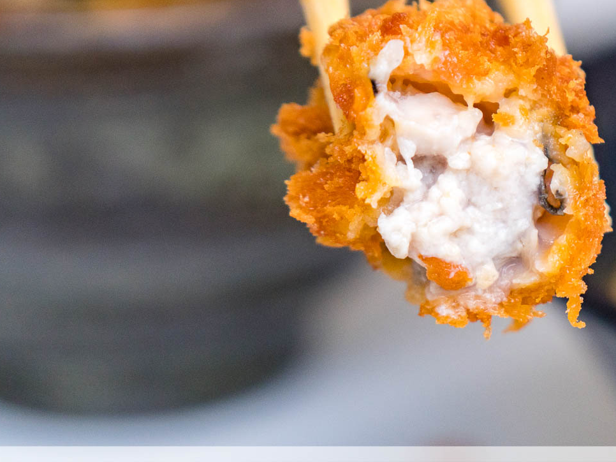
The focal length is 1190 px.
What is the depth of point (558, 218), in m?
0.134
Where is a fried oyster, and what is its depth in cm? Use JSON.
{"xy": [453, 159], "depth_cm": 13.2}
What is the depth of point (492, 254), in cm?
13.4
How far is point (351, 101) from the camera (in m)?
0.127
